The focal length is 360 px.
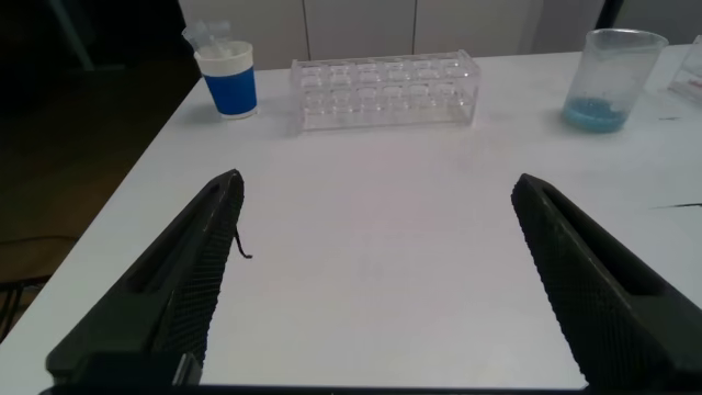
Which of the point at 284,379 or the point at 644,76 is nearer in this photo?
the point at 284,379

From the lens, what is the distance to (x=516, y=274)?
29.1cm

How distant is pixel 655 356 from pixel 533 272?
9.97 inches

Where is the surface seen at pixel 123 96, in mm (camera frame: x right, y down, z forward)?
(-1520, -690, 2422)

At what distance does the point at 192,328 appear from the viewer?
0.078 meters

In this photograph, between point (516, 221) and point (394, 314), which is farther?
point (516, 221)

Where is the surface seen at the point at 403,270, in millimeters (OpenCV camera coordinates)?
(50, 63, 301)

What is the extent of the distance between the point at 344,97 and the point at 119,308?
41.6 cm

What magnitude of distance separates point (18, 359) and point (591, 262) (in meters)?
0.360

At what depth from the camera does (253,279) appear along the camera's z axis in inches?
11.89

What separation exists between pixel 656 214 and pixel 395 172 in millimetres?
252

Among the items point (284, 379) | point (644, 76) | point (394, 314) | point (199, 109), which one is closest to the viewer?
point (284, 379)

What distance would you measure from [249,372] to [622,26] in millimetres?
1926

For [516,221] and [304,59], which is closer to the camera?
[516,221]

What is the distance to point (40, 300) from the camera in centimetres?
29.6

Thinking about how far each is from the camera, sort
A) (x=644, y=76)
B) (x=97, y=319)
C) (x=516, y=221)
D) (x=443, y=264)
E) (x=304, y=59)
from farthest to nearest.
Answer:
(x=304, y=59), (x=644, y=76), (x=516, y=221), (x=443, y=264), (x=97, y=319)

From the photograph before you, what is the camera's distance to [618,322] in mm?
70

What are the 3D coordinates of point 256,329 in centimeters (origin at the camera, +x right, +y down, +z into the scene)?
(-6.6, 10.1, 26.7)

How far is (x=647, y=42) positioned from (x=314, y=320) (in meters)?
0.482

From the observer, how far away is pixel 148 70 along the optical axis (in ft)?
8.954

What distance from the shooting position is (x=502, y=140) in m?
0.439

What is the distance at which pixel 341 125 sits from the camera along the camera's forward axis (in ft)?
1.572

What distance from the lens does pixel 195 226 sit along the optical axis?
8.9 cm
